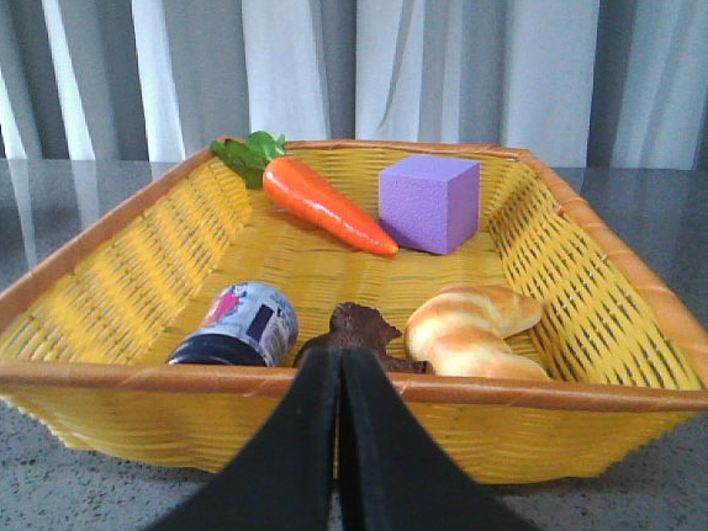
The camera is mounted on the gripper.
Range to the spot at <630, 446> (centimetres)? 24.2 centimetres
In this image, which is closer: the spot at <493, 224> or the spot at <338, 35>? The spot at <493, 224>
From the viewpoint of this shot, is the spot at <665, 122> under 41 centimetres away? Return a boolean. False
Which is at a greater distance from the camera, the spot at <633, 306> or the spot at <152, 200>? The spot at <152, 200>
